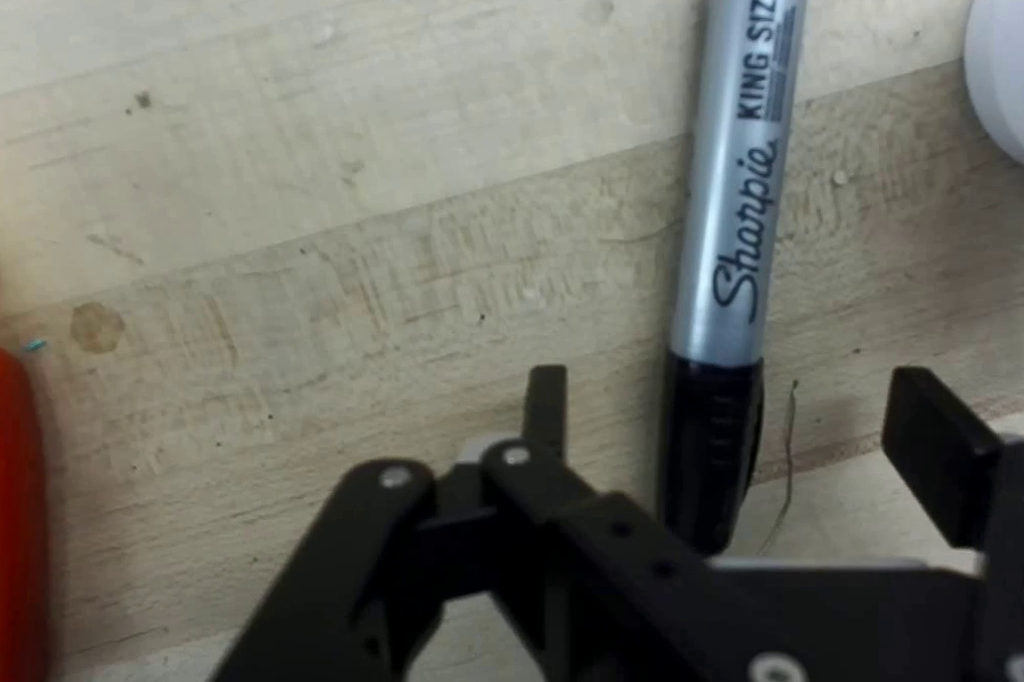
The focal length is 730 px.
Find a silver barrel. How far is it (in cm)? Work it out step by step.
Location: (737, 215)
Edges: (693, 157), (784, 169)
Size in the image = √((784 − 693)² + (169 − 157)²) = 92 px
Real size ≈ 2.0 cm
Distance from the camera = focal length × real size / size in the image = 730 × 2.0 / 92 = 15.9 cm
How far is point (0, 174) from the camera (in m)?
0.164
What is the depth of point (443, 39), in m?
0.164
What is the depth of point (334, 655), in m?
0.079
